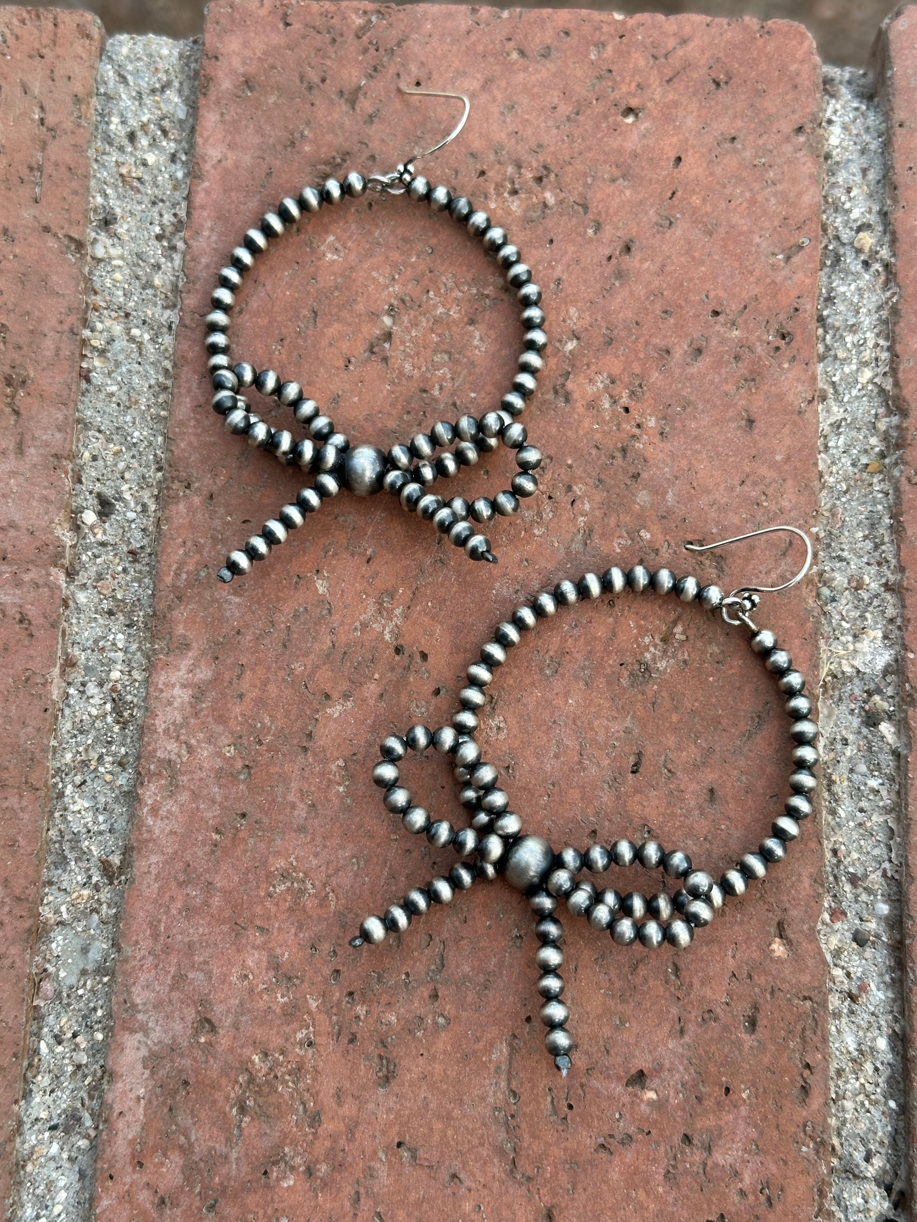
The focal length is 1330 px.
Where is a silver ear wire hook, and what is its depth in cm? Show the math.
Position in the image: (752, 592)
Opposite edges: (723, 604), (804, 530)
Size in the image = √((804 - 723)² + (604 - 530)²) = 110 px
True size ≈ 1.5 cm
Distance from the camera = focal length · true size / size in the image = 1330 · 1.5 / 110 = 18.1 cm
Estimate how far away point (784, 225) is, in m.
0.192
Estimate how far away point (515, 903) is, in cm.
17.7
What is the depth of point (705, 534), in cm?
18.7
